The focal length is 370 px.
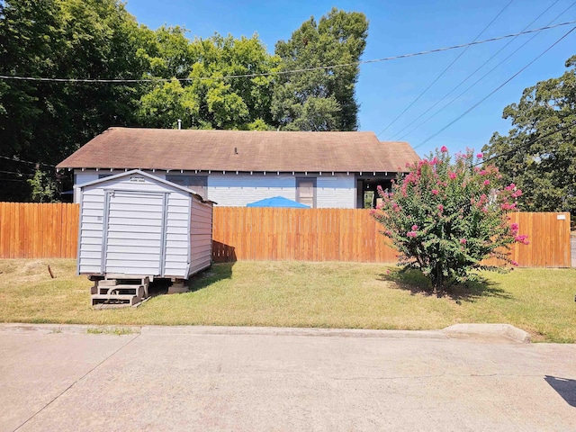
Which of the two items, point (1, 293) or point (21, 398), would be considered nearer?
point (21, 398)

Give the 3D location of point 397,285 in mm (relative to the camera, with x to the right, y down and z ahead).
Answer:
(2969, 1894, 10000)

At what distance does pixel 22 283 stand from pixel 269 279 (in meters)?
6.88

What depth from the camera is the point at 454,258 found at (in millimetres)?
8539

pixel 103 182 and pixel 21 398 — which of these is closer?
pixel 21 398

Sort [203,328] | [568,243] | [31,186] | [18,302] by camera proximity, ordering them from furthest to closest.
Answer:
[31,186]
[568,243]
[18,302]
[203,328]

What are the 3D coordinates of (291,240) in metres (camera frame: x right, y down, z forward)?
(0.12, 0.92, 13.75)

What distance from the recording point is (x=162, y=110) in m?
30.4

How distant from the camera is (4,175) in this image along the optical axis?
2567 cm

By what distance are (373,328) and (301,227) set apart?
287 inches

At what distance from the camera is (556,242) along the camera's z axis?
1363 centimetres

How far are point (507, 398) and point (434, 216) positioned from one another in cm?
498

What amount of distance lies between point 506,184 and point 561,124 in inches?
306

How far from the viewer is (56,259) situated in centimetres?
1311

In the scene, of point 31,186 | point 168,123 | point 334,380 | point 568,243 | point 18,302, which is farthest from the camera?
point 168,123

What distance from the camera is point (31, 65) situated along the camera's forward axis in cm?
2412

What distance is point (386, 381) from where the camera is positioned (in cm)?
441

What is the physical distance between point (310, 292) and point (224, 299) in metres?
2.15

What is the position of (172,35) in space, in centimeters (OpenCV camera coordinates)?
(-1048, -1635, 3338)

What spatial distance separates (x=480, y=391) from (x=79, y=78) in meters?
33.5

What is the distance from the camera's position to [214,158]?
710 inches

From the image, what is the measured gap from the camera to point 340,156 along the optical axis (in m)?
18.7

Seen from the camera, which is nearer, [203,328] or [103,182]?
[203,328]
